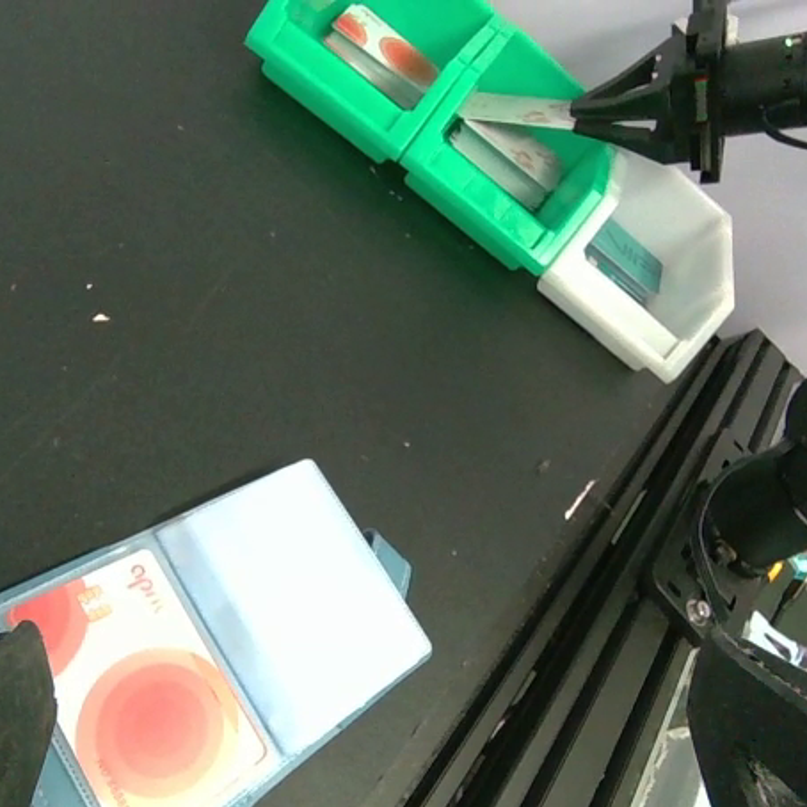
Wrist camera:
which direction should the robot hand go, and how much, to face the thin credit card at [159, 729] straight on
left 71 mm, then down 116 mm

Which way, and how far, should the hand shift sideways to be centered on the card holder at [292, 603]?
left 32 mm

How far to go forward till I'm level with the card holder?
142 mm

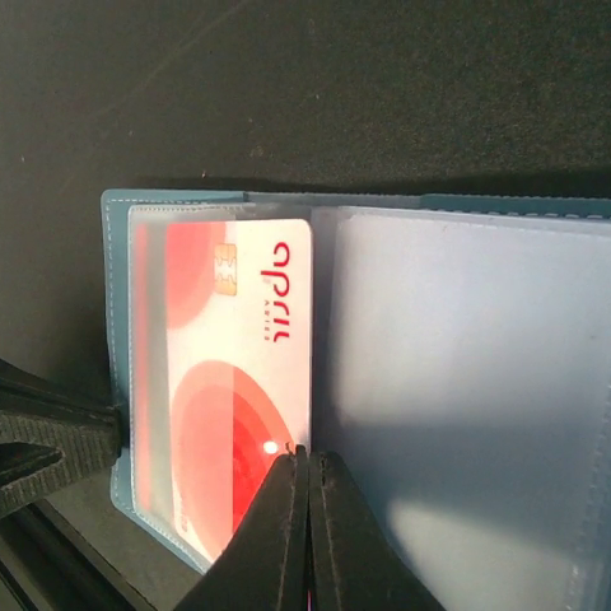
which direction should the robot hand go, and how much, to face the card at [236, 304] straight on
left 16 mm, then up 24 mm

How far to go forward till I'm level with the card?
27 mm

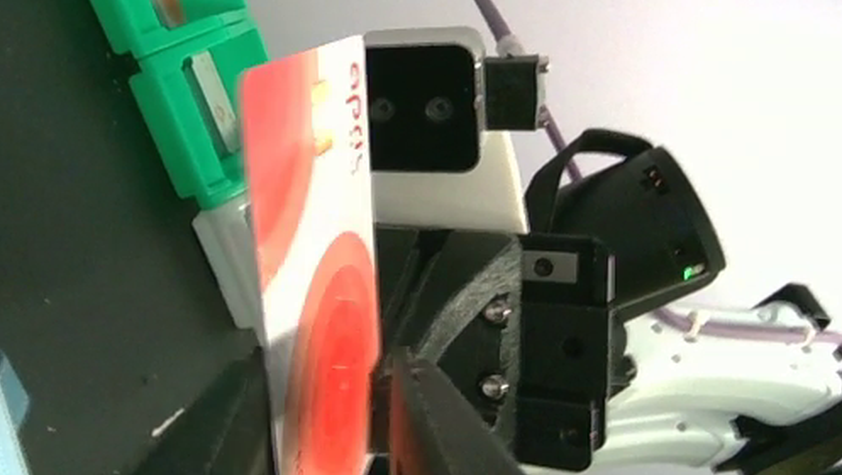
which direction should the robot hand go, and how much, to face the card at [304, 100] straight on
left 4 mm, then up 39 mm

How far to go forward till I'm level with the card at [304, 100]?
15 mm

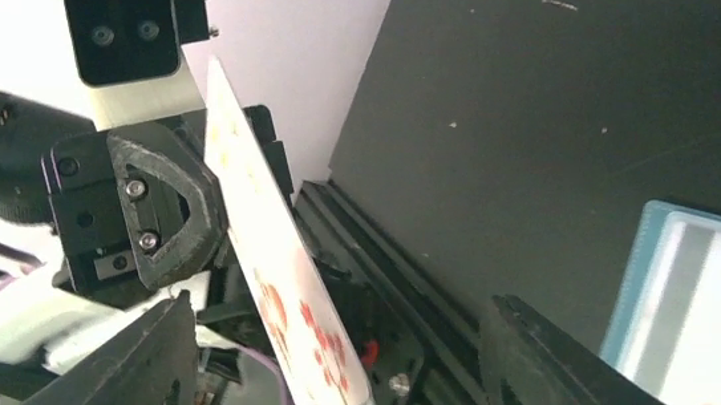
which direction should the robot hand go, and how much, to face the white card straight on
left 4 mm, then down 16 mm

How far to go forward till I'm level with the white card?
8 mm

